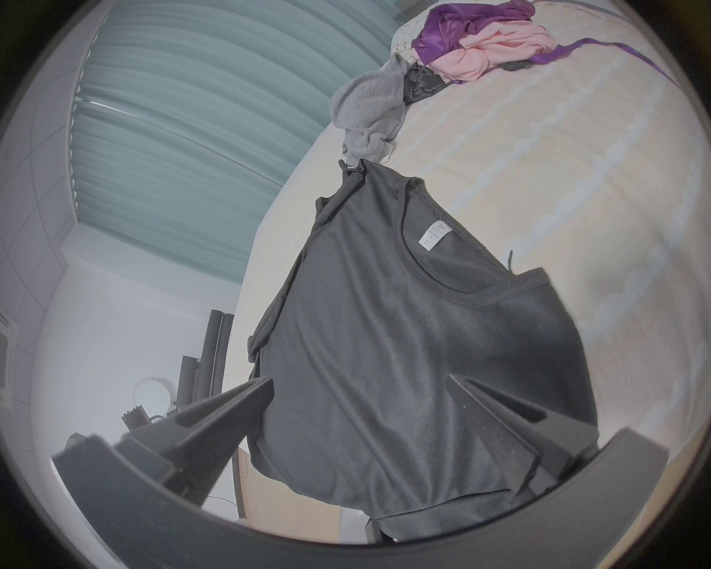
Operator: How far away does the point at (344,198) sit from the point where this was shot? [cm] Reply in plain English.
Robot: Its depth is about 32.4 centimetres.
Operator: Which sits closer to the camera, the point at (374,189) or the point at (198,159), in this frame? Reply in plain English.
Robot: It looks like the point at (374,189) is nearer.
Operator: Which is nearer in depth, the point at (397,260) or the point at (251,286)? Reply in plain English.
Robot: The point at (397,260) sits closer.
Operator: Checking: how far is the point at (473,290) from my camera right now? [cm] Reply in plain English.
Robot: 13.5 centimetres.
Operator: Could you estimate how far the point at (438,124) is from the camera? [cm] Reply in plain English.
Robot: Looks like 22.0 centimetres.
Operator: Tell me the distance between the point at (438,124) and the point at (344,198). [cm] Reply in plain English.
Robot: Looks like 19.8 centimetres.
